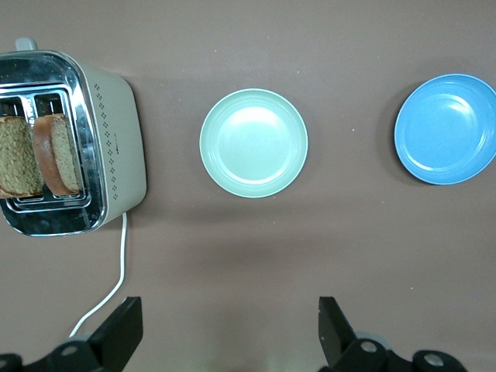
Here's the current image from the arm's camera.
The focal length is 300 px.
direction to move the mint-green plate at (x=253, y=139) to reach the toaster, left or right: left
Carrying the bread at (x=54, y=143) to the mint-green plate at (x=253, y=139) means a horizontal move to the right in the frame.
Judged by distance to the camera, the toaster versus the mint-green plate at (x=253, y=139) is closer.
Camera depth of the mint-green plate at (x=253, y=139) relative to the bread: farther.
